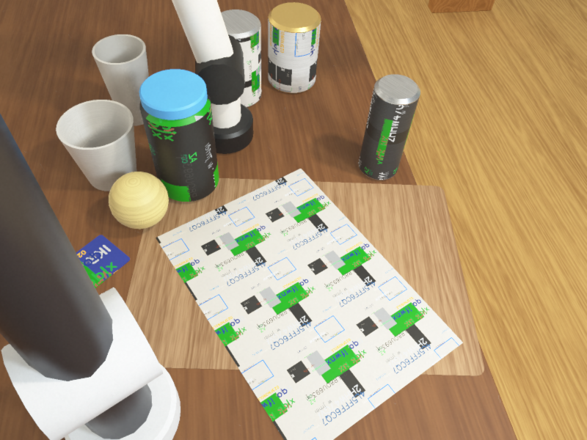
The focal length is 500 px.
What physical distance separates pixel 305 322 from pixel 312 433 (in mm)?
112

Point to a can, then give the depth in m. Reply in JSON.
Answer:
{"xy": [293, 47], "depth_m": 0.700}

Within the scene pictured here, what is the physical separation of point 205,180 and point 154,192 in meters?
0.068

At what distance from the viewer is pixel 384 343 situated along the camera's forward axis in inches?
20.67

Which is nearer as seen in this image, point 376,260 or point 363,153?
point 376,260

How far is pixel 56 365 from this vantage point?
12.08 inches

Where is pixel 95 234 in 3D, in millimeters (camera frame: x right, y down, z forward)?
(-235, 17, 595)

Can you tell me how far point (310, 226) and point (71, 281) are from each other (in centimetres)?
36.4

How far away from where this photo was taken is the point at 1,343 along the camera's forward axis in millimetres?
509

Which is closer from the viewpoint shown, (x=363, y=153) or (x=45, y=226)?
(x=45, y=226)

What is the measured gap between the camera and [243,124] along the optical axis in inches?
26.41

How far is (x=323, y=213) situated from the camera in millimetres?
628

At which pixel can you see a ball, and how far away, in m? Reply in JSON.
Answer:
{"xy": [138, 200], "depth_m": 0.553}

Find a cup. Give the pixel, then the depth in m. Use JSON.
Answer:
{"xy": [124, 73], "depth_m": 0.633}

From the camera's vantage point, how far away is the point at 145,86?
0.532 metres

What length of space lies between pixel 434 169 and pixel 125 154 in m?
1.139

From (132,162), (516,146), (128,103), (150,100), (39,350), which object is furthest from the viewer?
(516,146)

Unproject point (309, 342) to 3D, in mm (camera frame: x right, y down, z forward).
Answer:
(16, 127, 522)

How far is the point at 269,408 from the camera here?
0.480 meters

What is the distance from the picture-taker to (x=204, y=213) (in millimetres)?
620
